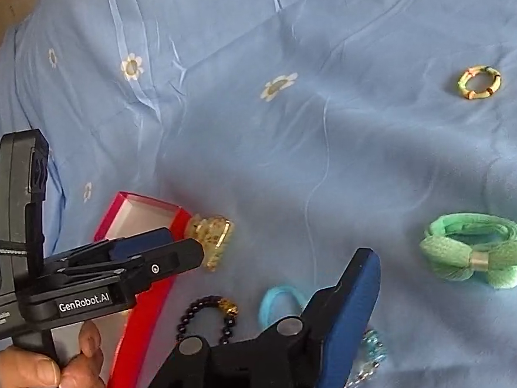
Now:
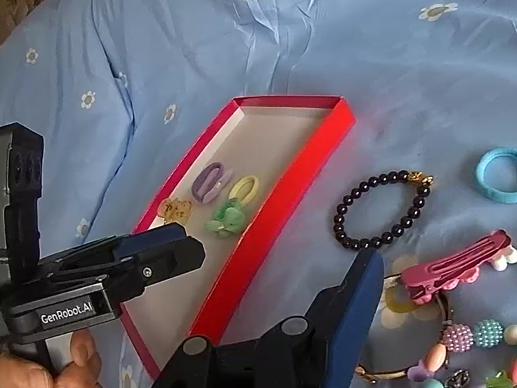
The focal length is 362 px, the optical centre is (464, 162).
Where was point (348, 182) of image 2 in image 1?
[188, 298]
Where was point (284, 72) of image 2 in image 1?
[160, 159]
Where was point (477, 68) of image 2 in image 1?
[281, 174]
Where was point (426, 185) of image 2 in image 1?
[231, 315]
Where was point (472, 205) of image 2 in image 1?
hidden
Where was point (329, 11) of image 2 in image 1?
[196, 87]
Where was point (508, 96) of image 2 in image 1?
[297, 215]
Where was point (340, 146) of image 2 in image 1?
hidden
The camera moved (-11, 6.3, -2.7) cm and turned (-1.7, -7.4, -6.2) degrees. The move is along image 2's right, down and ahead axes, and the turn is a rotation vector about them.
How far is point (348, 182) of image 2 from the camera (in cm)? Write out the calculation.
Same point in image 1: (188, 298)
Lens distortion: too large to triangulate
Depth by eye ≈ 26.1 cm
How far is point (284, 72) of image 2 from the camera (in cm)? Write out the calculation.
Same point in image 1: (160, 159)
Lens distortion: too large to triangulate
Depth by eye ≈ 42.8 cm
